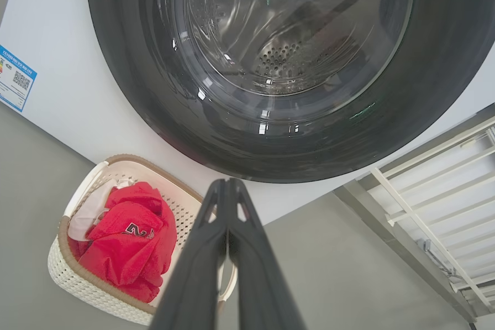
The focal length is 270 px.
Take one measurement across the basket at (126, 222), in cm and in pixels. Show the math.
Real span ≈ 23.3 cm
Endpoints: (91, 305), (151, 164)
Span in the image = √((151 - 91)² + (305 - 164)²) = 153 px
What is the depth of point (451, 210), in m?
1.553
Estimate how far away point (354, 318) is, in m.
0.944
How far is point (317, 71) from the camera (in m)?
0.400
